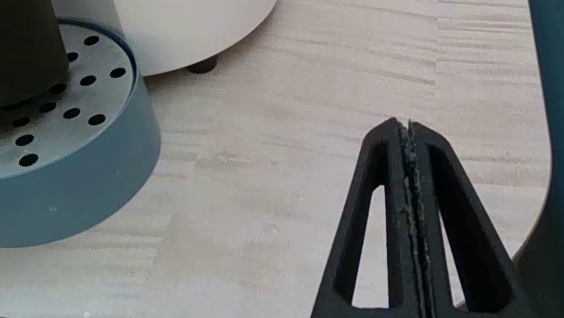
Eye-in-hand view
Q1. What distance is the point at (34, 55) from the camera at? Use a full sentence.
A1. From where the picture was taken, the point at (34, 55) is about 267mm away.

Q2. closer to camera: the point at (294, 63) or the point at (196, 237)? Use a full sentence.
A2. Between the point at (294, 63) and the point at (196, 237), the one closer to the camera is the point at (196, 237).

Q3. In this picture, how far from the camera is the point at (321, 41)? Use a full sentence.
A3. In this image, the depth of the point at (321, 41) is roughly 375mm.

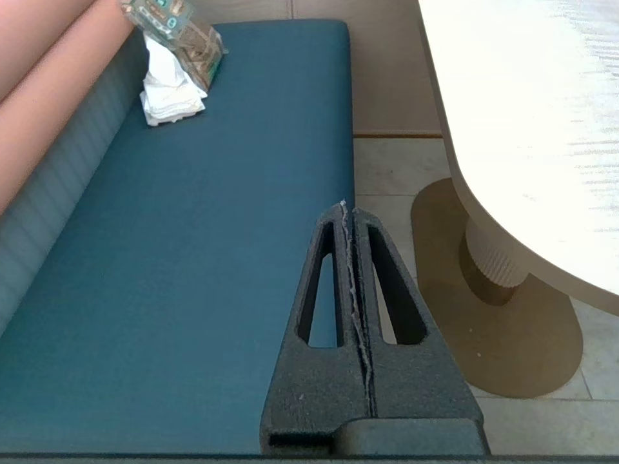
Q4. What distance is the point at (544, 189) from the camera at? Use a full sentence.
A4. From where the picture was taken, the point at (544, 189) is about 350mm away.

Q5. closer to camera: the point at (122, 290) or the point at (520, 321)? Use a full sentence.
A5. Between the point at (122, 290) and the point at (520, 321), the one closer to the camera is the point at (122, 290).

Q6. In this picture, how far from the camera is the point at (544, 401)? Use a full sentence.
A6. In this image, the depth of the point at (544, 401) is roughly 1001mm.

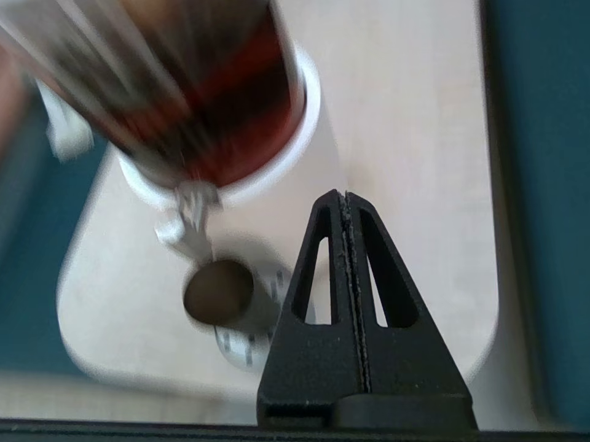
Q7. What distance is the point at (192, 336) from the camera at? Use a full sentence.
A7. From where the picture was taken, the point at (192, 336) is about 539mm away.

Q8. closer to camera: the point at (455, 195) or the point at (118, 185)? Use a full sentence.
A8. Between the point at (455, 195) and the point at (118, 185), the one closer to the camera is the point at (455, 195).

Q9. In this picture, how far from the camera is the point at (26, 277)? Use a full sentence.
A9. In this image, the depth of the point at (26, 277) is roughly 1130mm.

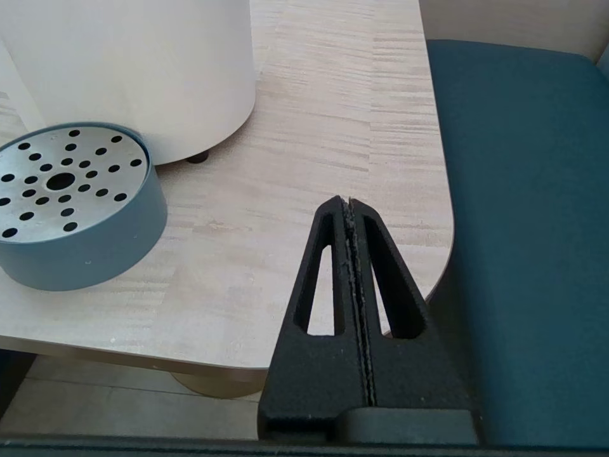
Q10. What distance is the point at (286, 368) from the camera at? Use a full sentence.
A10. From where the picture was taken, the point at (286, 368) is about 74mm away.

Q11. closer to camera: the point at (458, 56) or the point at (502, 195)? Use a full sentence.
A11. Between the point at (458, 56) and the point at (502, 195), the one closer to the camera is the point at (502, 195).

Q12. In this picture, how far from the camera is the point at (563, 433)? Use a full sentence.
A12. In this image, the depth of the point at (563, 433) is roughly 461mm.

